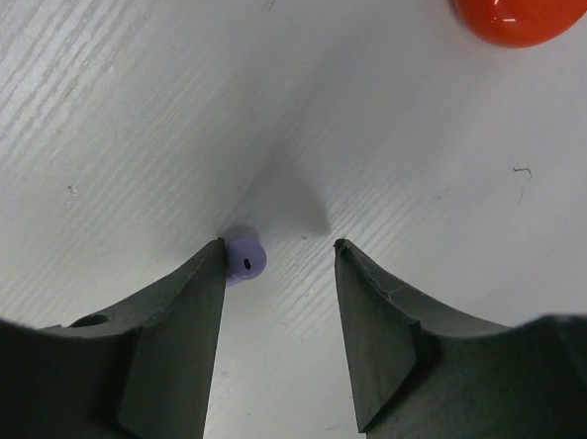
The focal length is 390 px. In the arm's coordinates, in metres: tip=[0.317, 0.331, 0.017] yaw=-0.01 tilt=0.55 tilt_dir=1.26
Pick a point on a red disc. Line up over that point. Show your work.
Red disc: pixel (513, 4)
Going straight down, the gripper lands at: (277, 240)
Gap right in the image ~ 0.069 m
Gap up in the image ~ 0.085 m
Image right, in the arm's axes = (cos(yaw), sin(yaw)) = (cos(-0.01), sin(-0.01)) = (1.000, -0.010)
Image up, in the arm's axes = (-sin(yaw), cos(yaw)) = (0.010, 1.000)
Move = gap right * image right + gap up * image up = 0.069 * (1.000, -0.010) + 0.085 * (0.010, 1.000) = (0.070, 0.084) m
Goal = tip + move = (0.317, 0.331) + (0.070, 0.084) = (0.387, 0.415) m
Length of the move = sqrt(0.070**2 + 0.084**2) = 0.109 m
Lined up before moving (within 0.02 m)? 0.109 >= 0.02, so no
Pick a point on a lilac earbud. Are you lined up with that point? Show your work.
Lilac earbud: pixel (246, 256)
Going straight down, the gripper lands at: (277, 240)
Gap right in the image ~ -0.013 m
Gap up in the image ~ -0.004 m
Image right, in the arm's axes = (cos(yaw), sin(yaw)) = (cos(-0.01), sin(-0.01)) = (1.000, -0.010)
Image up, in the arm's axes = (-sin(yaw), cos(yaw)) = (0.010, 1.000)
Move = gap right * image right + gap up * image up = -0.013 * (1.000, -0.010) + (-0.004) * (0.010, 1.000) = (-0.013, -0.004) m
Goal = tip + move = (0.317, 0.331) + (-0.013, -0.004) = (0.304, 0.327) m
Length of the move = sqrt((-0.013)**2 + (-0.004)**2) = 0.014 m
Lined up (within 0.02 m)? 0.014 < 0.02, so yes
